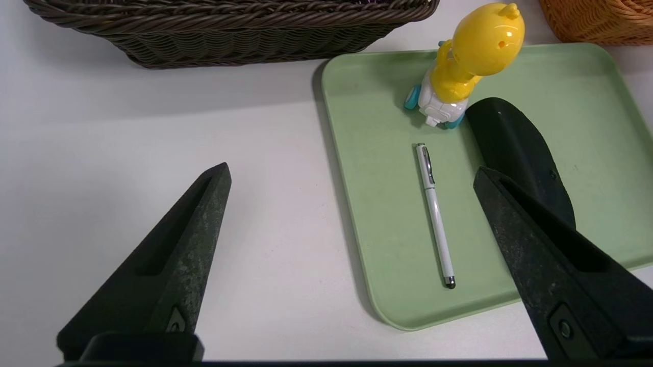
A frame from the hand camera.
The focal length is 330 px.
the surface at 84,25 observed depth (millimeters): 202
depth reading for the surface at 328,155 (millimeters): 313
farthest of the surface at 342,271 and the surface at 587,55: surface at 587,55
